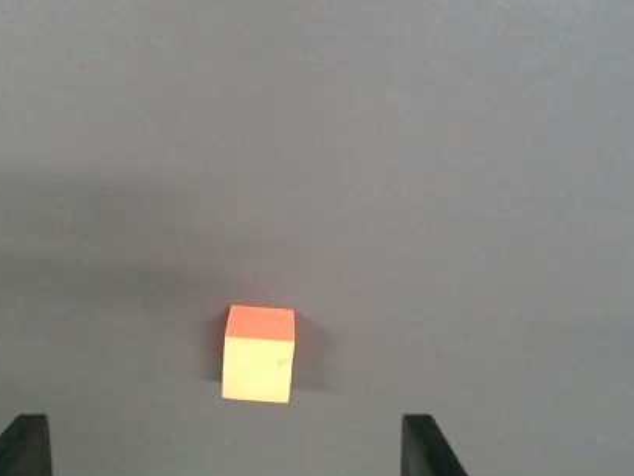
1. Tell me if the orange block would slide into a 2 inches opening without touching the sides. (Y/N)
N
